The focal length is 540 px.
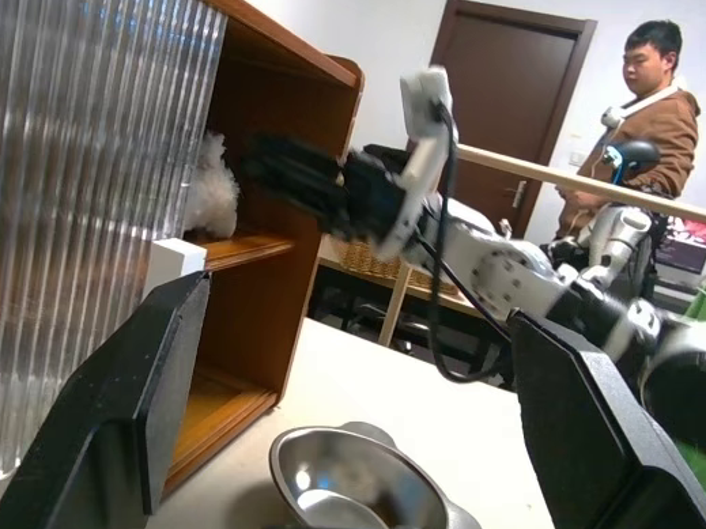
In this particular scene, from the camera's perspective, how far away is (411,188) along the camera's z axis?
35.9 cm

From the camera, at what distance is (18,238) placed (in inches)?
7.52

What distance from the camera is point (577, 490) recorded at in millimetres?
83

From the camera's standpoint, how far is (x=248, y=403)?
0.494m

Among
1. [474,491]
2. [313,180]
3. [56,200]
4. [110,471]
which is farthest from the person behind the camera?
[474,491]

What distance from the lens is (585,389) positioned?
8.3 cm

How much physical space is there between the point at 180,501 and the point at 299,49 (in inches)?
12.73

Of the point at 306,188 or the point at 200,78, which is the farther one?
the point at 306,188

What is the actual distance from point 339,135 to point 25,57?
302mm

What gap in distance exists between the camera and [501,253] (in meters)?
0.381

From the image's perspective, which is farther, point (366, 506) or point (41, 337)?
point (366, 506)

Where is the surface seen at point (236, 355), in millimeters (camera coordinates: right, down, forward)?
(-117, 91, 531)

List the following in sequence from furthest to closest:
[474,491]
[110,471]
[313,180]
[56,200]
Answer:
[474,491]
[313,180]
[56,200]
[110,471]

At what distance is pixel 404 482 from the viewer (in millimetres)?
418

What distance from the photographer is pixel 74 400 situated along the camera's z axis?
0.224ft

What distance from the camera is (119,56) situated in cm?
20.7

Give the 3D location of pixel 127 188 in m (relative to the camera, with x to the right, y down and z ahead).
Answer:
(-0.101, -0.034, 0.235)

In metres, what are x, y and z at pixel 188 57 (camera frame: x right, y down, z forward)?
(-0.077, -0.098, 0.248)

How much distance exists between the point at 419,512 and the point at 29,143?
1.165 ft

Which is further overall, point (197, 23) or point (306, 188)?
point (306, 188)

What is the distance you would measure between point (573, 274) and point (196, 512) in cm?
32.0

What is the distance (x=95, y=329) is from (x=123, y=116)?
0.098m

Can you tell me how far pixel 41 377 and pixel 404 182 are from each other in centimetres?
24.1
